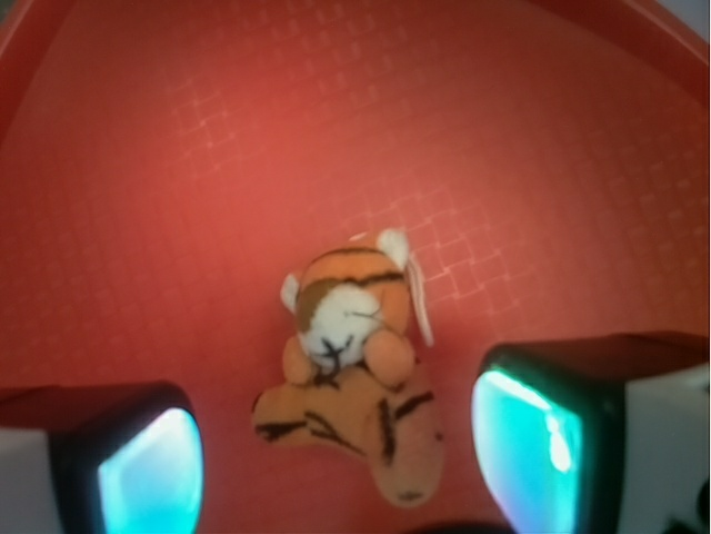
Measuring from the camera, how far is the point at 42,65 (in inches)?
4.75

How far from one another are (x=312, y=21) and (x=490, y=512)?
0.16 m

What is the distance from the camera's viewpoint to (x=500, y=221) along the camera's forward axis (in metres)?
0.11

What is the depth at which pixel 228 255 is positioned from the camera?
11.1cm

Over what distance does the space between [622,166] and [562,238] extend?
30 millimetres

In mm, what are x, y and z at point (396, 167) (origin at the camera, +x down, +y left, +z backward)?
(-31, -17, -108)

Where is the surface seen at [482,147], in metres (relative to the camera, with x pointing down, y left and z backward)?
(-0.037, -0.043, -0.107)

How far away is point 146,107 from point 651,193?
16.1 centimetres

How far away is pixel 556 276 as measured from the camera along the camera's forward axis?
4.10 inches

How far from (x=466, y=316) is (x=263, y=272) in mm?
61

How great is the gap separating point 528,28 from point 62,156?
6.23 inches

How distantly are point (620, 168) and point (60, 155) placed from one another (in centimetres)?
18.1

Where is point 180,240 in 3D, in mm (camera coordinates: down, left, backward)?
(-10, 49, -112)

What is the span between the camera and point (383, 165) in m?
0.11

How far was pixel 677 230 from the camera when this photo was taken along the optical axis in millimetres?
103

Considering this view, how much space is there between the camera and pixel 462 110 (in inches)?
4.25

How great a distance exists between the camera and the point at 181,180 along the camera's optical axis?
4.45 inches

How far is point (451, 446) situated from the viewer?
0.343 ft
